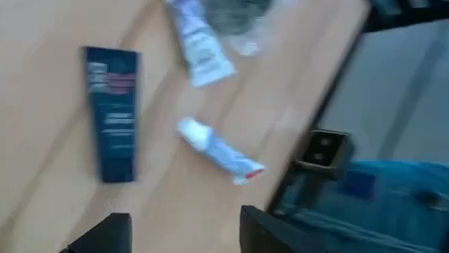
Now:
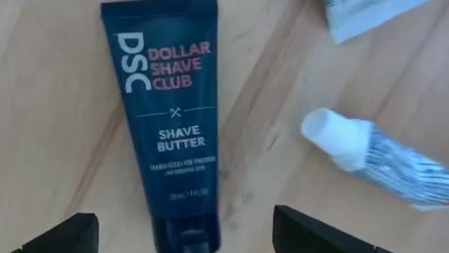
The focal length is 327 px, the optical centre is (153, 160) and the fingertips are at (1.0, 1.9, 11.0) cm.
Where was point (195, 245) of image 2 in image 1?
[122, 173]
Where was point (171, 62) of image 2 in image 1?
[118, 81]
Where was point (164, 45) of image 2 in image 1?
[115, 72]
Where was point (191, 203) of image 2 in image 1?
[122, 151]
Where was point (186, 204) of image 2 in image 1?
[119, 151]
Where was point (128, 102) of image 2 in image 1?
[94, 97]
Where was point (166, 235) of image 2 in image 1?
[107, 167]
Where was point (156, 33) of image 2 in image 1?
[112, 65]
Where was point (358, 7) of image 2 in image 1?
[203, 71]
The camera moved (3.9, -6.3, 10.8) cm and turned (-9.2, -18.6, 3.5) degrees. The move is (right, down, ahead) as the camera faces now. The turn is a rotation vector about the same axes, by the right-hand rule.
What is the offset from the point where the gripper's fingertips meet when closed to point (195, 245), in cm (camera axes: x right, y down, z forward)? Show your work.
In image 1: (122, 173)
Lens distortion: small
With the camera's turn undone = (122, 173) rotated by (9.2, 18.6, -3.5) degrees = (229, 118)
Shift in y = 118 - 245 = -127 px
Pixels from centre = 118 - 160 = -42 px
Depth = (focal length * move down - pixels from centre * move ahead) / shift = (327 * (-6.3) - (-42) * 10.8) / (-127) = (-2060.1 - (-453.6)) / (-127) = -1606.5 / (-127) = 12.6 cm
Right of the camera = (x - centre x) * depth / focal length = (195 - 153) * 12.6 / 327 = 1.6 cm
Down from the camera = (y - centre y) * depth / focal length = (245 - 160) * 12.6 / 327 = 3.3 cm
Offset = (right, down, depth) - fingertips = (1.6, 3.3, 12.6) - (1.0, 1.9, 11.0) = (0.6, 1.4, 1.6) cm
Is that point where the fingertips would close? no
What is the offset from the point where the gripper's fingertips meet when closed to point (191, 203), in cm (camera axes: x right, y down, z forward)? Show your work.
In image 1: (122, 151)
Lens distortion: small
With the camera's turn undone = (122, 151) rotated by (9.2, 18.6, -3.5) degrees = (228, 95)
Shift in y = 95 - 203 = -108 px
Pixels from centre = 95 - 160 = -65 px
Depth = (focal length * move down - pixels from centre * move ahead) / shift = (327 * (-6.3) - (-65) * 10.8) / (-108) = (-2060.1 - (-702)) / (-108) = -1358.1 / (-108) = 12.6 cm
Right of the camera = (x - centre x) * depth / focal length = (191 - 153) * 12.6 / 327 = 1.5 cm
Down from the camera = (y - centre y) * depth / focal length = (203 - 160) * 12.6 / 327 = 1.7 cm
Offset = (right, down, depth) - fingertips = (1.5, 1.7, 12.6) - (1.0, 1.9, 11.0) = (0.5, -0.2, 1.6) cm
Is that point where the fingertips would close? no
